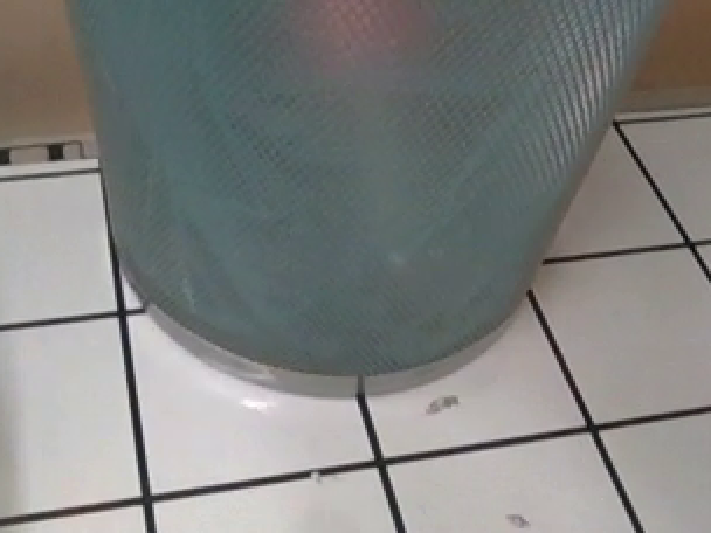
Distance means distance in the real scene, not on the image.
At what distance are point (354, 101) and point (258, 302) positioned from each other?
11.3 centimetres

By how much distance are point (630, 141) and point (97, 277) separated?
31.8 cm

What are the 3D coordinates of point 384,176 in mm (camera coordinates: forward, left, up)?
(304, -9, 29)

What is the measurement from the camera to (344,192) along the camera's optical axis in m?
0.310

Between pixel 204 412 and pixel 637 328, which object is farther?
pixel 637 328

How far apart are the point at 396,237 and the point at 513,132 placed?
0.055 m

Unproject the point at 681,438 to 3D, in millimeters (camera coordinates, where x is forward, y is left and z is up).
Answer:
(422, -148, -78)

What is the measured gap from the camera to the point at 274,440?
39.5 cm

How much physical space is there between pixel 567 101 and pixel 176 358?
0.683ft

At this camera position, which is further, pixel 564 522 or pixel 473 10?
pixel 564 522

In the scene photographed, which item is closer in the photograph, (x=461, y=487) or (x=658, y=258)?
(x=461, y=487)

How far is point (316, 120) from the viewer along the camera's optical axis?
286 mm

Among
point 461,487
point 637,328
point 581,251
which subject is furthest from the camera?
point 581,251

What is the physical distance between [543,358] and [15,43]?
33.8 centimetres

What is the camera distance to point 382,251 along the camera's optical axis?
13.21 inches

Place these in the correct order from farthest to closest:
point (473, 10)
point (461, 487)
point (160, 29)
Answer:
point (461, 487) → point (160, 29) → point (473, 10)

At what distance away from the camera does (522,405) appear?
423mm

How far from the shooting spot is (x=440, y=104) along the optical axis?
0.927ft

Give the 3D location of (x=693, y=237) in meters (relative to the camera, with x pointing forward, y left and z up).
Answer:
(0.512, -0.182, 0.015)

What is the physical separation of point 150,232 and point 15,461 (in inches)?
4.41

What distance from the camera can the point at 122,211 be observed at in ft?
1.264

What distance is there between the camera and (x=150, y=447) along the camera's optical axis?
1.265 ft

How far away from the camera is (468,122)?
0.292 metres
